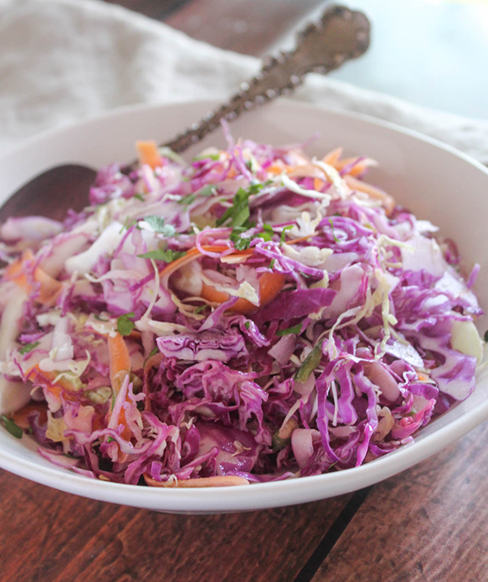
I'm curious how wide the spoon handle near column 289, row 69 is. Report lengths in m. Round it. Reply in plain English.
Measured across, the spoon handle near column 289, row 69 comes to 0.02 m.
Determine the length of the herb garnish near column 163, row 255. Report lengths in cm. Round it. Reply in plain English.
The true length of the herb garnish near column 163, row 255, not its pixel size, is 2 cm.
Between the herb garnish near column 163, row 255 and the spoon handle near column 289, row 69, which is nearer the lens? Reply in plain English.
Between the spoon handle near column 289, row 69 and the herb garnish near column 163, row 255, the lens is nearest to the herb garnish.
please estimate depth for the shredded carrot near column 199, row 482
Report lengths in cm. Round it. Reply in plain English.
The depth of the shredded carrot near column 199, row 482 is 31 cm.
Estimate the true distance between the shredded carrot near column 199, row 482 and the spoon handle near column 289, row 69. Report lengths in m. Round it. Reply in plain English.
As the crow flies, the shredded carrot near column 199, row 482 to the spoon handle near column 289, row 69 is 0.26 m.
